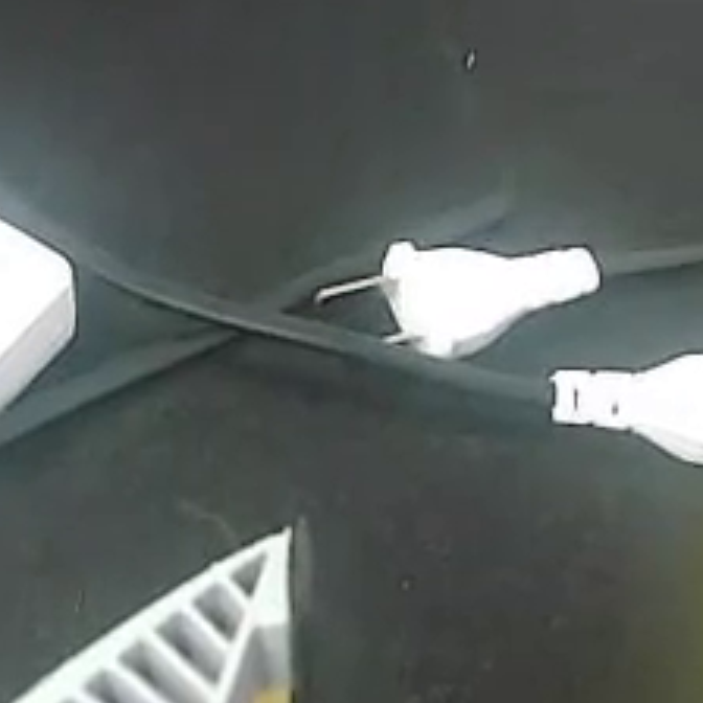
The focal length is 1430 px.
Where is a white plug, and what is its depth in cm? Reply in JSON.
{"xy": [692, 406], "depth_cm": 24.7}
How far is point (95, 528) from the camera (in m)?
0.225
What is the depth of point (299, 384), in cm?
24.7
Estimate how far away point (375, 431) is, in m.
0.244
